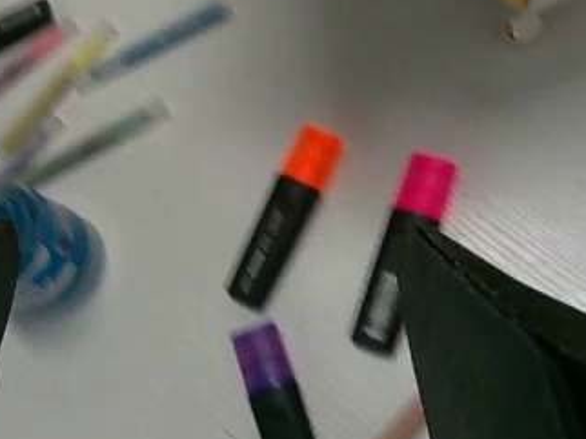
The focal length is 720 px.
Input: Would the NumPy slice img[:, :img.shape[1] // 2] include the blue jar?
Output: yes
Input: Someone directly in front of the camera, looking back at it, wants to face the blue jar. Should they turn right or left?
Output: right
